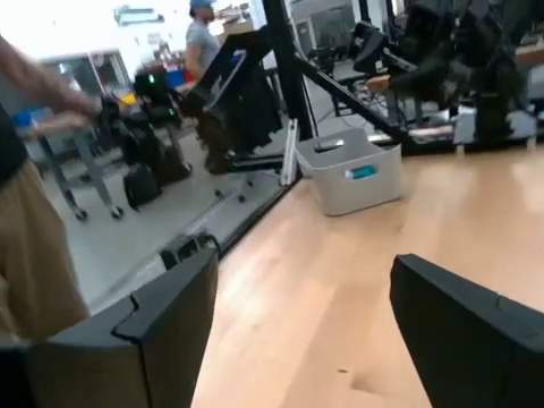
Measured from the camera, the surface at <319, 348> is 12.8 in away.
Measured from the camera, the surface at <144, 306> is 2.7 in away.
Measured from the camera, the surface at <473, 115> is 29.1 in away.
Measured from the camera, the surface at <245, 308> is 15.9 in away.
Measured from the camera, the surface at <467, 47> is 22.0 in away.
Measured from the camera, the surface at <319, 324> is 13.8 in away.
